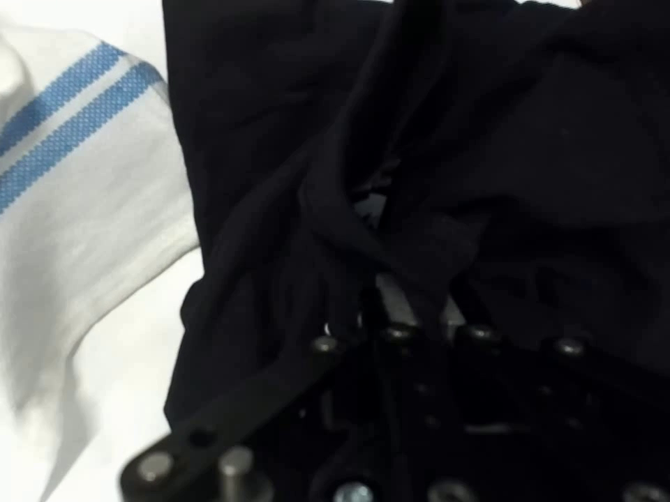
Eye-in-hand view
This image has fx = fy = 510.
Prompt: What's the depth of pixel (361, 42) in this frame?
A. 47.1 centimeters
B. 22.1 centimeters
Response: B

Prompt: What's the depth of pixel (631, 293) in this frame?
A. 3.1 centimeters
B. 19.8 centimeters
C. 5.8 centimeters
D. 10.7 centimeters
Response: B

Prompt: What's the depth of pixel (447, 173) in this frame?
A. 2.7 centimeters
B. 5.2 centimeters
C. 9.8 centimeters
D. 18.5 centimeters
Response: D

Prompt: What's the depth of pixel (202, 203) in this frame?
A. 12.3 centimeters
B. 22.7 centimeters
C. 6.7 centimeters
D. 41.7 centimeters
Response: B

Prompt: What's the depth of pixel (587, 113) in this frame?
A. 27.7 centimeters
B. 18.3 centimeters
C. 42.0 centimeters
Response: B

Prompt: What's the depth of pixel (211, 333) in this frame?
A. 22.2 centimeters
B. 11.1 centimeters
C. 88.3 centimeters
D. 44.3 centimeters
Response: A

